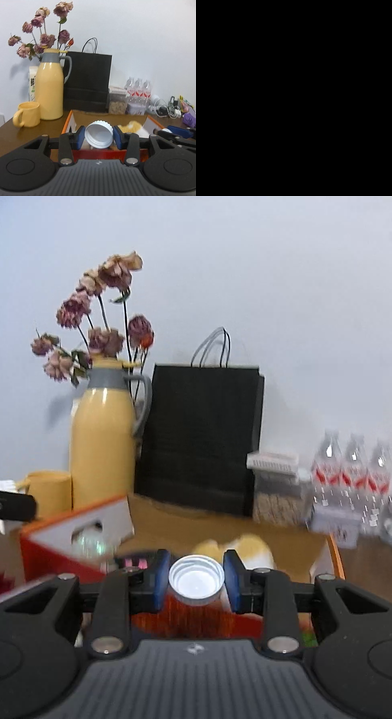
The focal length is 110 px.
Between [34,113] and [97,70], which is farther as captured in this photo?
[97,70]

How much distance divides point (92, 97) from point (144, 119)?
0.297 m

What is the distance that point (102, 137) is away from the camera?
0.142 metres

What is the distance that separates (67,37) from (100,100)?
371 mm

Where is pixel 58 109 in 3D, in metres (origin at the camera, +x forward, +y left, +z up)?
(0.484, 0.180, -0.049)

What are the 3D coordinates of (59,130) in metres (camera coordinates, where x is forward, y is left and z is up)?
(0.399, 0.147, -0.120)

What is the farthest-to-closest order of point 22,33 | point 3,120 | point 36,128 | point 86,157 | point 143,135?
point 3,120 → point 22,33 → point 36,128 → point 143,135 → point 86,157

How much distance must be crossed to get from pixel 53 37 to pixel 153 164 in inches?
22.22

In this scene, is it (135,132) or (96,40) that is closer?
(135,132)

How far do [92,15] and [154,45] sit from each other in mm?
481

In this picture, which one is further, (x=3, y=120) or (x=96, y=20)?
(x=3, y=120)

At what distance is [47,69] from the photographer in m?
0.426

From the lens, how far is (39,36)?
1.950ft

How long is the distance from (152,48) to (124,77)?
0.307 m

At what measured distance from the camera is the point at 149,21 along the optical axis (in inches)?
24.67

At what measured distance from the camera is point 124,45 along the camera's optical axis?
665 millimetres

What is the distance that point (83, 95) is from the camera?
604 millimetres

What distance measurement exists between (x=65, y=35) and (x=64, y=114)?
15.20 inches

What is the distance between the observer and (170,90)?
0.767m

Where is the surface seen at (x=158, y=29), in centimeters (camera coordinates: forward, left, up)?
(64.5, -45.7, 52.6)

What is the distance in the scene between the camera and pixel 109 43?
0.655m

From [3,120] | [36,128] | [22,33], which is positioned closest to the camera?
[36,128]

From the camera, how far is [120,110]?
0.625 metres
